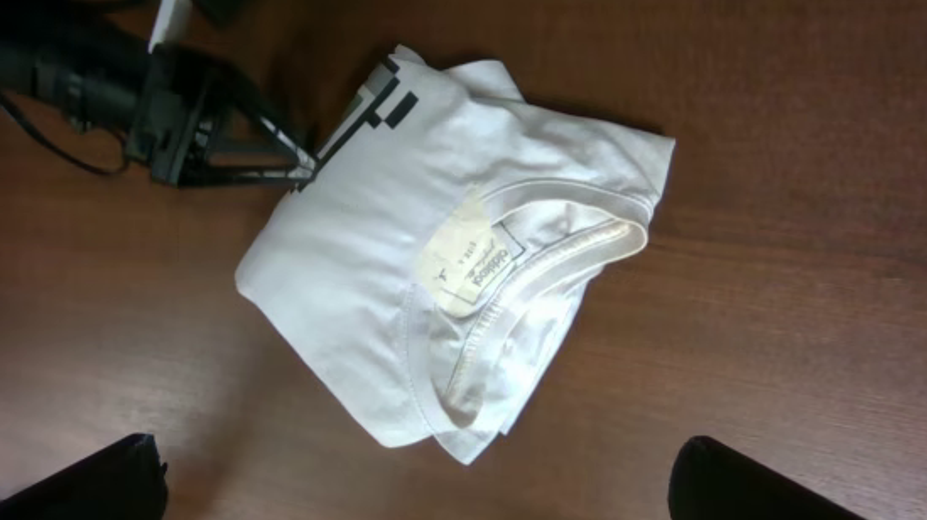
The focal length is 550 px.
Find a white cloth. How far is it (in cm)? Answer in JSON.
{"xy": [419, 264], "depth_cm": 35.2}
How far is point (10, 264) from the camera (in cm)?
52.3
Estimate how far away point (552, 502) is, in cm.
36.7
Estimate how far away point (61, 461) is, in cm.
51.1
